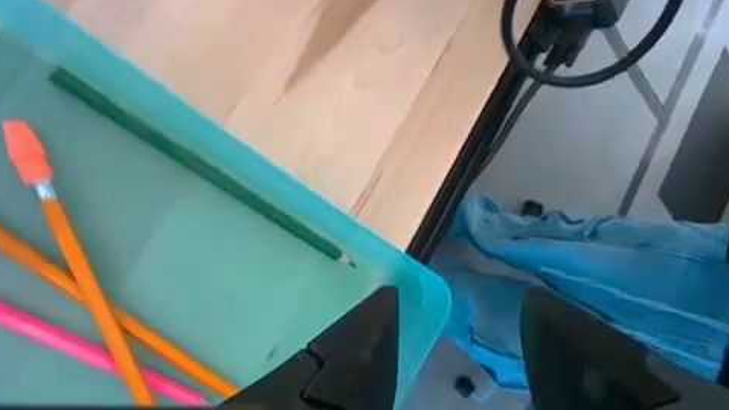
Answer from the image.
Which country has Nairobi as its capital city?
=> Nairobi is the capital city of Kenya.
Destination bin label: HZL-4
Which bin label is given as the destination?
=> The destination bin label is HZL-4.
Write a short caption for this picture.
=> Colorful pencils in a teal tray
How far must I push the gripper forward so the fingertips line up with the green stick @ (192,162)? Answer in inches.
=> 5.6
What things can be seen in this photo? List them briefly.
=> Pencils, a teal tray, a wooden tabletop, black cables, blue fabric, black gripper fingers
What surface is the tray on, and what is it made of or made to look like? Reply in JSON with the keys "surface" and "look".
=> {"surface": "tabletop", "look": "light wood"}
